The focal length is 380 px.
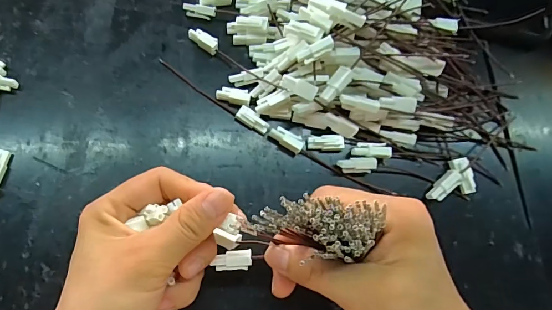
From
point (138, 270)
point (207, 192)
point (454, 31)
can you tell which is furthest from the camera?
point (454, 31)

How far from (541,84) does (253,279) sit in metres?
0.265

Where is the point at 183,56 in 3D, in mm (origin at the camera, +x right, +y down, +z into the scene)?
(-73, -76, 285)

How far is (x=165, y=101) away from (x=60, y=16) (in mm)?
111

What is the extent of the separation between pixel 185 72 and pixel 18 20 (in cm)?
13.9

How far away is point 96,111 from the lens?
25.9 cm

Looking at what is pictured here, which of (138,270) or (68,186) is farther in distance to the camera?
(68,186)

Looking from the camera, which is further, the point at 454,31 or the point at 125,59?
the point at 454,31

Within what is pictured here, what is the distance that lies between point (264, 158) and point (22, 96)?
0.186m

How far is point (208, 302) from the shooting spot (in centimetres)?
24.2

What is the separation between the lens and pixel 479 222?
0.295m

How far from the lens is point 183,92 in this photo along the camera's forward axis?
0.276 meters

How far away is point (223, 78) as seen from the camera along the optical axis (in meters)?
0.284

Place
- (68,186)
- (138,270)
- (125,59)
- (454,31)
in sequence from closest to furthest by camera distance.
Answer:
(138,270) < (68,186) < (125,59) < (454,31)

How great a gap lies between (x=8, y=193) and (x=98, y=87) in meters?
0.099

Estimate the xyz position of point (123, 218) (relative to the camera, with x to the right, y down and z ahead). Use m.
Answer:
(-0.083, 0.035, 0.193)

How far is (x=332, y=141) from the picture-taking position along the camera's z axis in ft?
0.925

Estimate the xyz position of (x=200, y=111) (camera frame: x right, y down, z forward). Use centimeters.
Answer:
(-5.7, -3.2, 27.5)

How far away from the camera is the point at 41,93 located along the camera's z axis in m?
0.257

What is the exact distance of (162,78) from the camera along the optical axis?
0.907 ft

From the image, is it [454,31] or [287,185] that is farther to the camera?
[454,31]

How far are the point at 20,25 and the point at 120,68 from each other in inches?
3.47

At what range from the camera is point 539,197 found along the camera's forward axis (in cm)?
30.7
